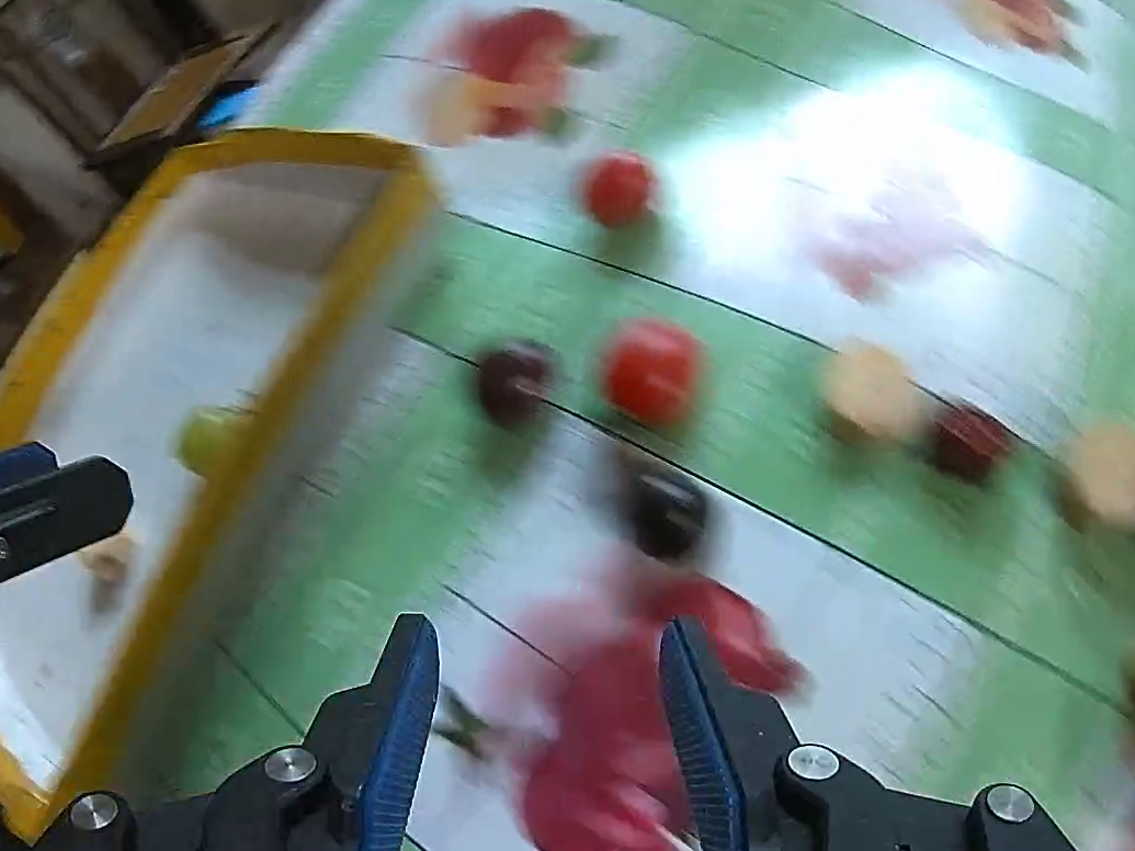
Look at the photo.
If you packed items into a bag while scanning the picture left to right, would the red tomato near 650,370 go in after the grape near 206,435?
yes

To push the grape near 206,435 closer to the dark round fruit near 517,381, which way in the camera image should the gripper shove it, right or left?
right

